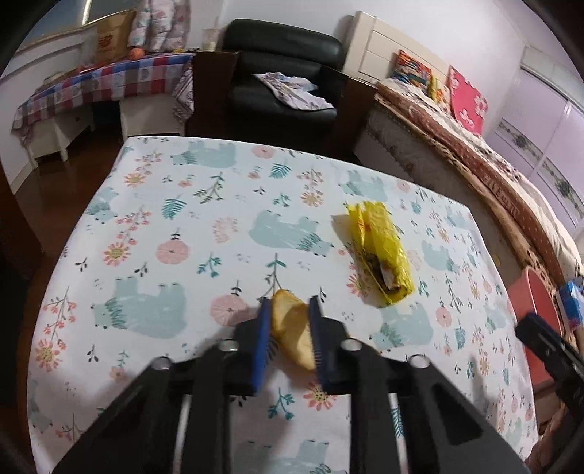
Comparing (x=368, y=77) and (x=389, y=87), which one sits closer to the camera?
(x=389, y=87)

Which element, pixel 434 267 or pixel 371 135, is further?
pixel 371 135

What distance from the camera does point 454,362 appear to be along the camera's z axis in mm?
137

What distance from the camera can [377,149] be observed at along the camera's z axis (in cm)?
101.9

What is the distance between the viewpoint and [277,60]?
104.6cm

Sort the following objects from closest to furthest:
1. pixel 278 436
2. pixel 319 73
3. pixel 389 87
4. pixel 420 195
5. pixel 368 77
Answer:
pixel 278 436
pixel 420 195
pixel 389 87
pixel 319 73
pixel 368 77

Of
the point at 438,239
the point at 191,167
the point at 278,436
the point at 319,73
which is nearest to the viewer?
the point at 278,436

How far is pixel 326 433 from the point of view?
9.3 centimetres

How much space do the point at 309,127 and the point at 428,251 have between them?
39.03 inches

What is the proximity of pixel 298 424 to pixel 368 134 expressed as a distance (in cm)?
129.2

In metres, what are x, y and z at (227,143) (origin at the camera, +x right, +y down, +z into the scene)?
(-0.069, -0.114, 0.220)

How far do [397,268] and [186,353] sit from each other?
15.2 cm

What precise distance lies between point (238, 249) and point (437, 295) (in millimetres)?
185

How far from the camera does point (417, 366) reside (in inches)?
2.38

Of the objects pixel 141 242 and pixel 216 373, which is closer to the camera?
pixel 216 373

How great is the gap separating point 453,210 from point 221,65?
3.325 feet

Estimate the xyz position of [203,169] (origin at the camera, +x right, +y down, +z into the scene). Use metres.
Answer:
(-0.084, -0.076, 0.198)

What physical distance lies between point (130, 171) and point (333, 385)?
234 millimetres

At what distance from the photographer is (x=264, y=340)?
0.270 ft

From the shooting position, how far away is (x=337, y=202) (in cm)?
21.9

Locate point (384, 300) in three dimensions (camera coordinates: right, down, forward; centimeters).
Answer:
(7.3, 4.1, 16.2)

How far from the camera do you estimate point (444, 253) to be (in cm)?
22.1

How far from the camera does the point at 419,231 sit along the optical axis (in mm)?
231
